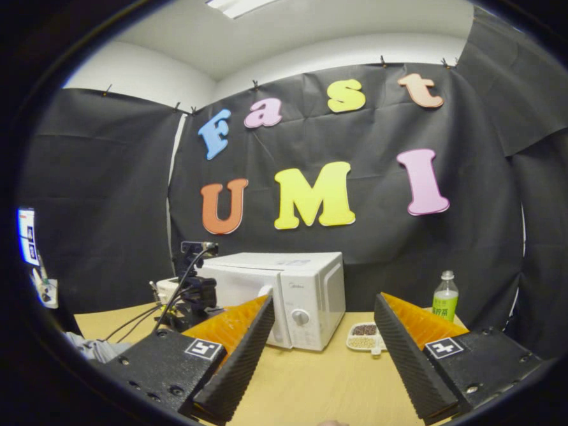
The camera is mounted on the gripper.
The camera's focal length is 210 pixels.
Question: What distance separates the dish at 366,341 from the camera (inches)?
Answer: 14.9

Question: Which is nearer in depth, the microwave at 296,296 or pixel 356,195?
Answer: microwave at 296,296

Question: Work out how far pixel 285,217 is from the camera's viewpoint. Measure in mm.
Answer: 864

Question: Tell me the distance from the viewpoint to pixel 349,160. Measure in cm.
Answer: 78.3

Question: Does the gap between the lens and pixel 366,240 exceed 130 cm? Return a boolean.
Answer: False

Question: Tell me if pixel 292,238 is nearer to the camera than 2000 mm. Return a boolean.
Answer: True

